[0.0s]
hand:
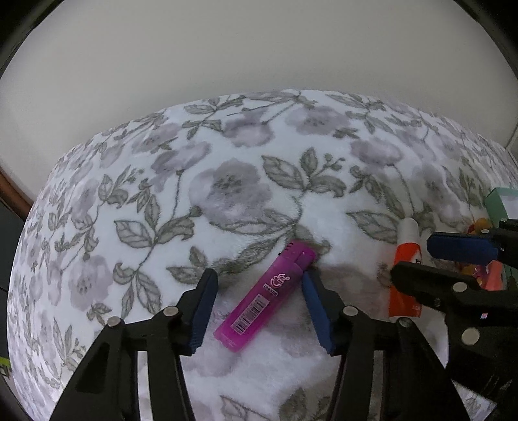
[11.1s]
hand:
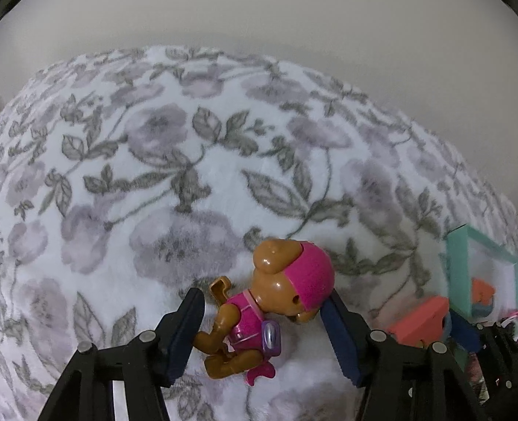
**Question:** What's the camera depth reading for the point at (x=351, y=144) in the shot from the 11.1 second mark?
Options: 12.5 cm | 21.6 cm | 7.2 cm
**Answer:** 21.6 cm

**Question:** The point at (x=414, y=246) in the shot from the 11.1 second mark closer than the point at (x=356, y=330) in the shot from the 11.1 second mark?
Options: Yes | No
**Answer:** No

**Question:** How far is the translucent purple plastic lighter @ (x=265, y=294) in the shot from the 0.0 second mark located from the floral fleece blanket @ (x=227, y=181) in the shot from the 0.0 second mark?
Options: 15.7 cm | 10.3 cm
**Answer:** 10.3 cm

